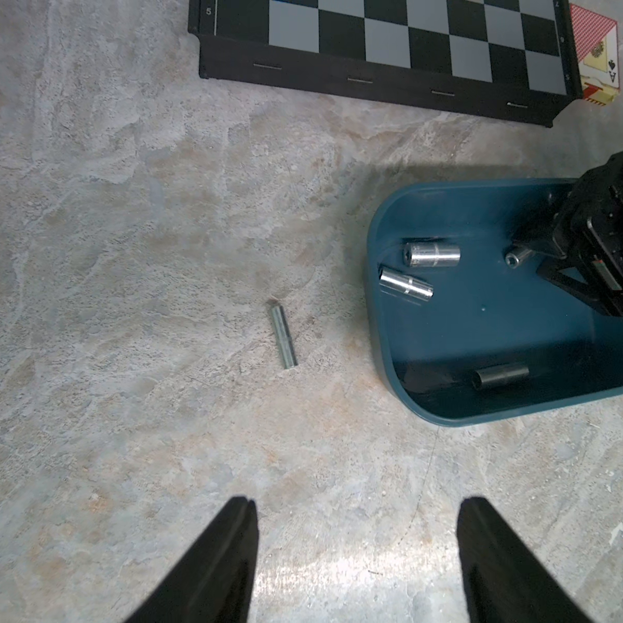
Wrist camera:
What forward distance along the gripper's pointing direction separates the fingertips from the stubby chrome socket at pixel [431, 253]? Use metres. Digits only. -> 0.228
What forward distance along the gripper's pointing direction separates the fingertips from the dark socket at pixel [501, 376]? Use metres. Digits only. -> 0.180
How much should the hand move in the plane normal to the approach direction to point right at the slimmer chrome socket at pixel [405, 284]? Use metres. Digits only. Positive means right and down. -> 0.040, 0.024
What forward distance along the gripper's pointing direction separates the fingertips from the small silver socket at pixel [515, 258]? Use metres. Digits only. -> 0.250
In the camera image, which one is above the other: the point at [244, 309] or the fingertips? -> The point at [244, 309].
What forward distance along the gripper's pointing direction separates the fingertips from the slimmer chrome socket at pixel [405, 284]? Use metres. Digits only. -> 0.213
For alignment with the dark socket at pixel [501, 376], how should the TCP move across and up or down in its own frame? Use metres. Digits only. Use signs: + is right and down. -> 0.121, 0.089
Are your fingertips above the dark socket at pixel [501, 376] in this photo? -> Nope.
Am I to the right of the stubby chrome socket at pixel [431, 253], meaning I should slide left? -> Nope.
